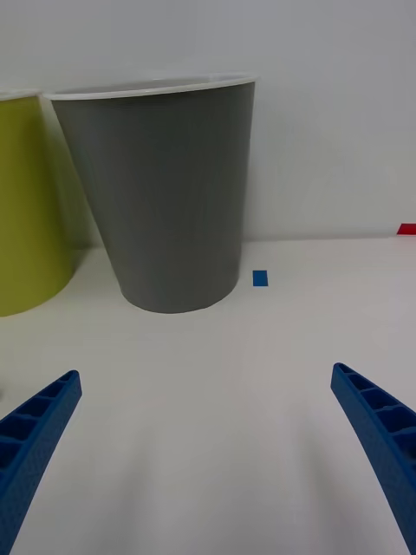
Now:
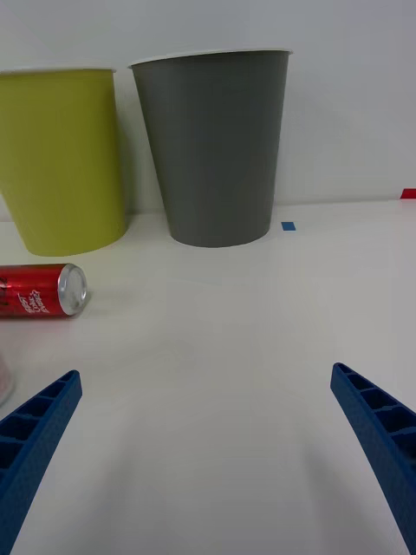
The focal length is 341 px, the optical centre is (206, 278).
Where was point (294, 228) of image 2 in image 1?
[266, 282]
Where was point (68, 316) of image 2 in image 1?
out of view
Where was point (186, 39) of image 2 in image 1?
[136, 51]
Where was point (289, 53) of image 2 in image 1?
[255, 82]
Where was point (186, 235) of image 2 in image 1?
[137, 298]
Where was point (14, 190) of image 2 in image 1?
out of view
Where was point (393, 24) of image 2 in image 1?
[399, 34]
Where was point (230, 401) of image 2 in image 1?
out of view
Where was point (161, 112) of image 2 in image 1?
[89, 164]
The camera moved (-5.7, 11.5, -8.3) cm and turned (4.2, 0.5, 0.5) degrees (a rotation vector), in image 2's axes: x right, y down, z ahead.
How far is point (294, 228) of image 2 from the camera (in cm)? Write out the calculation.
In image 1: (266, 282)
Lens distortion: small
Without the rotation = (266, 282) rotated by (-4.2, -0.5, -0.5) degrees = (263, 307)
Parallax in y = 307 - 228 = 79 px
Pixels from centre = 307 - 278 = 29 px
Depth = (focal length * move down - pixels from centre * move ahead) / parallax = (341 * 11.5 - 29 * (-8.3)) / 79 = (3921.5 - (-240.7)) / 79 = 4162.2 / 79 = 52.7 cm
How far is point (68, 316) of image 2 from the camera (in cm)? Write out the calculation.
In image 1: out of view, so can't triangulate
Depth: about 34.3 cm
